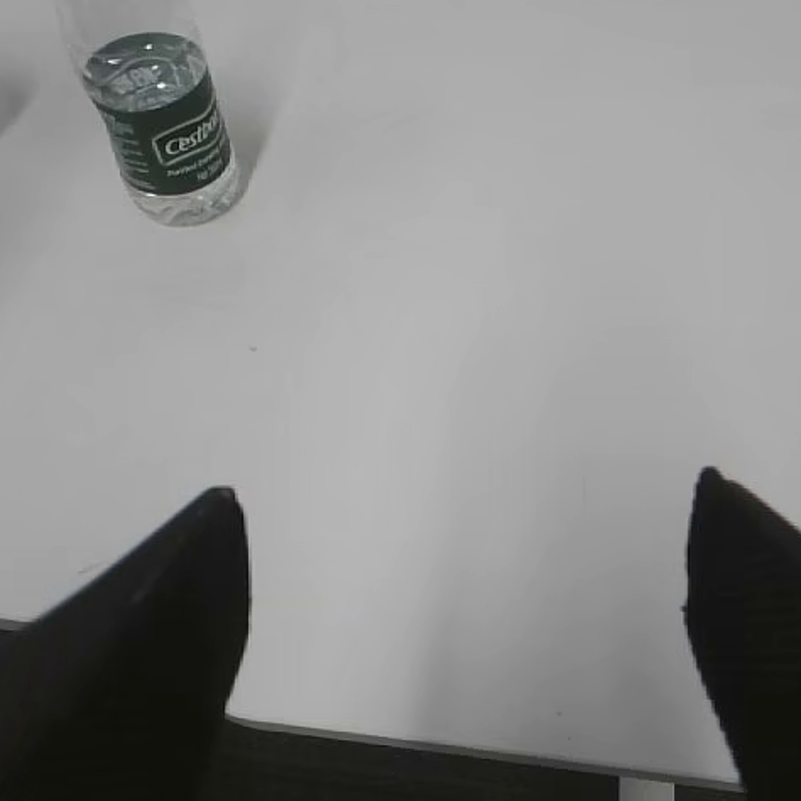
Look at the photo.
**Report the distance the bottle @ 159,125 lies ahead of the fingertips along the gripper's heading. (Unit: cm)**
30.6cm

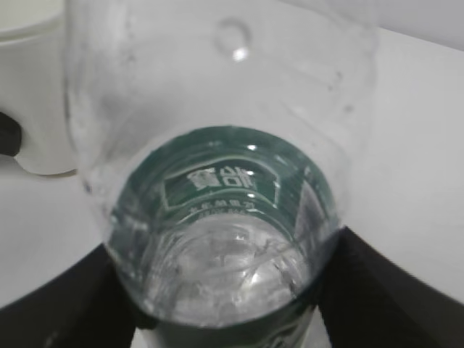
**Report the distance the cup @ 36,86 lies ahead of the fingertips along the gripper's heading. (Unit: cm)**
6.9cm

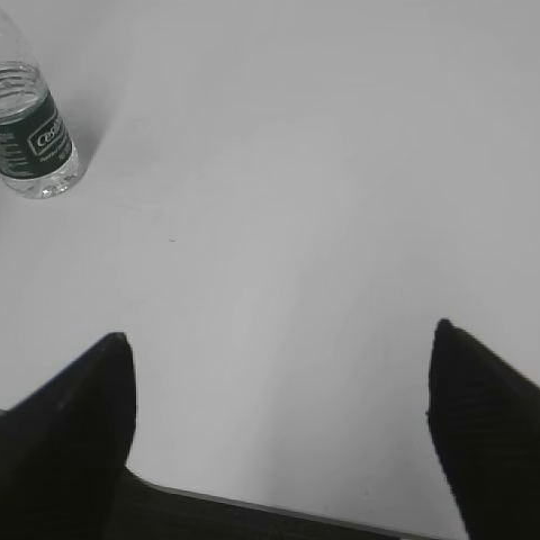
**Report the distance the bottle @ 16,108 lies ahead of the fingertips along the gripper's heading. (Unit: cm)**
27.5cm

